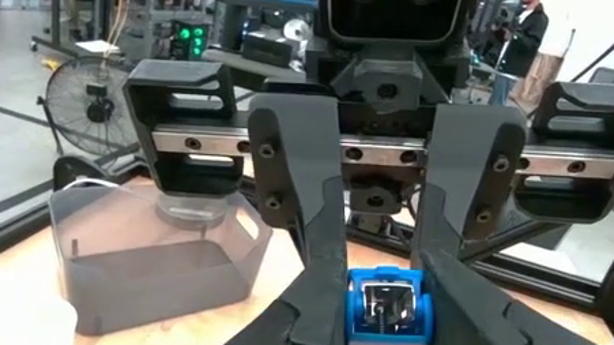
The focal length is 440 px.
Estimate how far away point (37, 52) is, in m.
3.97
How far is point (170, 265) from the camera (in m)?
0.50
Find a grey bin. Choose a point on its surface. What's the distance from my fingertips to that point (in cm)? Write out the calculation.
Where the fingertips would meet: pixel (378, 258), depth ≈ 11.0 cm
Grey bin: pixel (159, 252), depth ≈ 50.9 cm
Ahead = object depth − fingertip depth = 50.9 − 11.0 = 39.9 cm
Right of the fingertips ≈ -21.6 cm
Down from the fingertips ≈ 6.3 cm
Straight-line distance = √(ahead² + right² + down²) = √(39.9² + (-21.6)² + 6.3²) = 45.8 cm
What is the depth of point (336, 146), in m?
0.14
